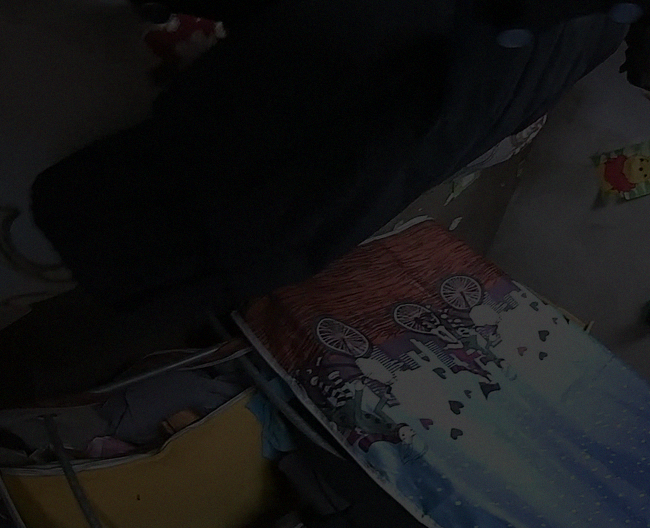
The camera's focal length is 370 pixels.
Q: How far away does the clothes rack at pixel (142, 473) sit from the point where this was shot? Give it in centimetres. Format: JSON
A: {"value_cm": 50.4}
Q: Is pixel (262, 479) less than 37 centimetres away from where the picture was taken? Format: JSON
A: {"value": false}
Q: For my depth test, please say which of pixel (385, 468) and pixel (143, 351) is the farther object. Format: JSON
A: {"value": "pixel (143, 351)"}
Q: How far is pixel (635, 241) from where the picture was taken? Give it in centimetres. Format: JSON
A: {"value_cm": 138.1}
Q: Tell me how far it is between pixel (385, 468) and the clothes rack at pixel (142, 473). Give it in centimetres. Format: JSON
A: {"value_cm": 39.9}
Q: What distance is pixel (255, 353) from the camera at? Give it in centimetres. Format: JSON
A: {"value_cm": 66.6}
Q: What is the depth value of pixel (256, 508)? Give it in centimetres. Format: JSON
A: {"value_cm": 62.4}
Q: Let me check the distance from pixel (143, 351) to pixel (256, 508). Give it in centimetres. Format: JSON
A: {"value_cm": 37.3}
